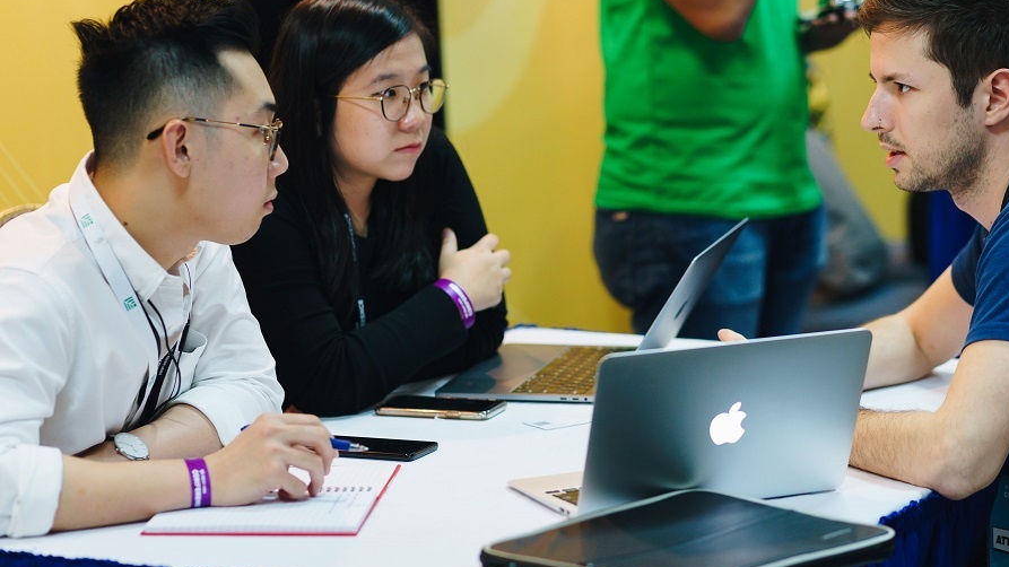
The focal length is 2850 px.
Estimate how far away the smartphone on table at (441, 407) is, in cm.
305.4
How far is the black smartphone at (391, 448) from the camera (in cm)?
287.8
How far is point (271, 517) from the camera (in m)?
2.67
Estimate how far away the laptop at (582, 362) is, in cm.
314.7
